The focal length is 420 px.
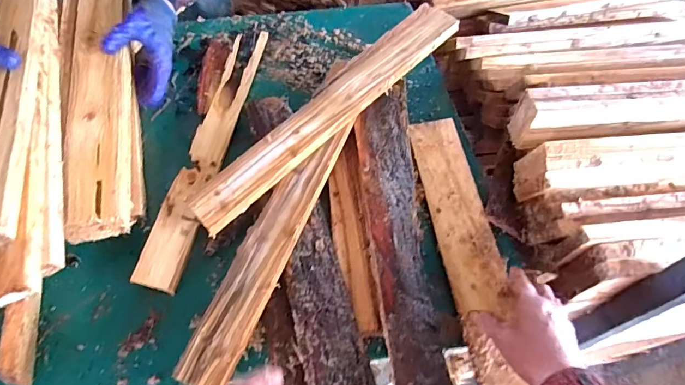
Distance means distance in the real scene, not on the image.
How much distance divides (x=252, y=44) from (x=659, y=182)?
668 mm

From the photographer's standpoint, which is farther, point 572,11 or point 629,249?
point 572,11

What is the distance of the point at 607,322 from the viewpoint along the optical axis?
0.558 metres

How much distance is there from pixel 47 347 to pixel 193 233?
0.210m

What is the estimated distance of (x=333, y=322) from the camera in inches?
18.81

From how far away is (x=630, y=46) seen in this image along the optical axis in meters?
0.778

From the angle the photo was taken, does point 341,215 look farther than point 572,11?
No

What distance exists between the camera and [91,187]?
0.500 m

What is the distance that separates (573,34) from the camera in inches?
30.42

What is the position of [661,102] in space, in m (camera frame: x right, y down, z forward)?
(0.428, -0.121, 0.593)

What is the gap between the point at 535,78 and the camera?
68.5 centimetres

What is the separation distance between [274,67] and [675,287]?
2.083 ft

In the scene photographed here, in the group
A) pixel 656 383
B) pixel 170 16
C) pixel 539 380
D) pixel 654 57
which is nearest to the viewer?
pixel 539 380

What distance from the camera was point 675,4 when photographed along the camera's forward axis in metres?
0.900

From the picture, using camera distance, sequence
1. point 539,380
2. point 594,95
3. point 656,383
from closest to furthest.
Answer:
1. point 539,380
2. point 594,95
3. point 656,383

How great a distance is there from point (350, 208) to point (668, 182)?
1.362 feet

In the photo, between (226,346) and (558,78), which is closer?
(226,346)

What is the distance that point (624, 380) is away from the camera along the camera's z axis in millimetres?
1347

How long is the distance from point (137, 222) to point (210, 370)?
229 mm

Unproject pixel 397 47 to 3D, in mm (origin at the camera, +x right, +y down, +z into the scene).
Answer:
(85, -231, 663)

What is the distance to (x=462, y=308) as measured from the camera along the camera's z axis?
1.710 feet

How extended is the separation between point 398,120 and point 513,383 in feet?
1.231

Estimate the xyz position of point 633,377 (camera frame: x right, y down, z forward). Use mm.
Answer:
(889, 568, 1361)
